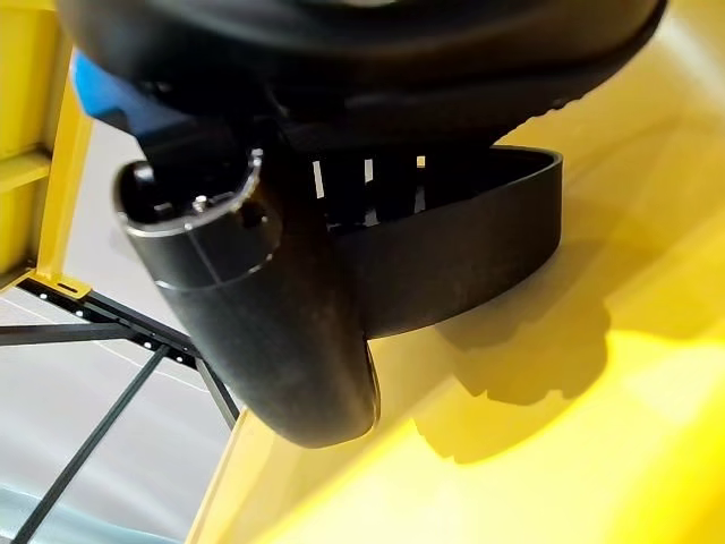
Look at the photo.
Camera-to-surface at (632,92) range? 11.3 cm
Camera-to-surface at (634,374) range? 7.0 cm
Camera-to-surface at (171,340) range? 72.2 cm
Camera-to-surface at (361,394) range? 7.8 cm
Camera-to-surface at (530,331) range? 9.6 cm
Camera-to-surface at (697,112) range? 8.8 cm
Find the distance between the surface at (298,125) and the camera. 5.6 cm
